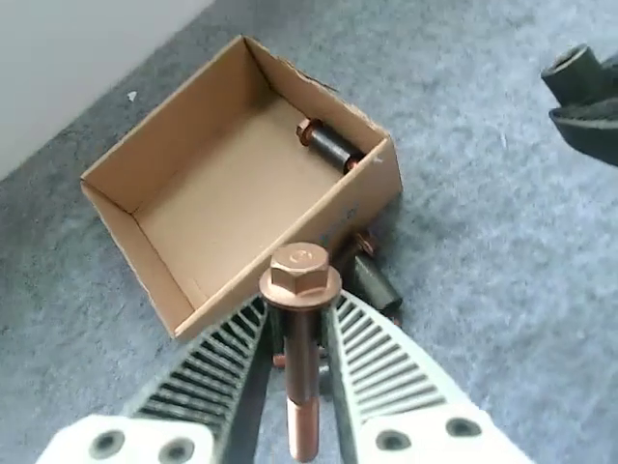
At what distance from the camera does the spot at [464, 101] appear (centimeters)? 28.8 cm
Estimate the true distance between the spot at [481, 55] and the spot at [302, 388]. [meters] 0.268 m
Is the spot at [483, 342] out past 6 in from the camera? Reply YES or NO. YES
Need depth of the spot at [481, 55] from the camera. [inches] 11.7 in
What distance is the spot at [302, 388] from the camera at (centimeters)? 12.3 cm
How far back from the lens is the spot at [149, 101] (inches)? 15.7 in
